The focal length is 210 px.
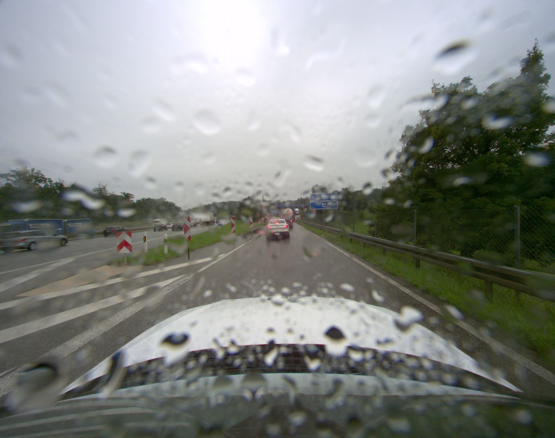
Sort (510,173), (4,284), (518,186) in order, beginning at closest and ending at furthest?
(4,284), (510,173), (518,186)

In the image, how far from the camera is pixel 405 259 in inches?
257

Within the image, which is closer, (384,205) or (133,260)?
(133,260)

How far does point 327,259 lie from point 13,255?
22.6 m

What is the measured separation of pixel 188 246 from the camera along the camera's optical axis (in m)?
12.5

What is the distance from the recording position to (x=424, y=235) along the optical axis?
806cm

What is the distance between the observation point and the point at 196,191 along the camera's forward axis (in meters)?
8.64

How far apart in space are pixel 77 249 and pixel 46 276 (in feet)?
3.13

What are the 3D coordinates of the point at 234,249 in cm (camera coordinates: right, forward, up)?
(-246, 1101, -164)

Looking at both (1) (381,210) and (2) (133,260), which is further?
(1) (381,210)

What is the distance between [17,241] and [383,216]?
2500 cm

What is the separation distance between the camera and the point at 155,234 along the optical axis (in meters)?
7.67

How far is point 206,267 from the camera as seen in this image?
6.84 meters

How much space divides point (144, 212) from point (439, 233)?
10501 mm

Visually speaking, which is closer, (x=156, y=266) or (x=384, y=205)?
(x=156, y=266)

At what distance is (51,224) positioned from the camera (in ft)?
140

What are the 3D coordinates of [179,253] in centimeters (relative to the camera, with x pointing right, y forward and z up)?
(-483, 981, -166)

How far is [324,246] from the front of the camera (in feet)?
35.6

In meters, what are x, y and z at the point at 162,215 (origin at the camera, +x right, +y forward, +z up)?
(-4.66, 8.17, 0.10)

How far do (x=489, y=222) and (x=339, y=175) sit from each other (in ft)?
91.1

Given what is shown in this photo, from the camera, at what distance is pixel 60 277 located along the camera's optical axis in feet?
19.0

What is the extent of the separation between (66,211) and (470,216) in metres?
112

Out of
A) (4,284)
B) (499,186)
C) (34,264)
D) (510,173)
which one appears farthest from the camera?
(34,264)
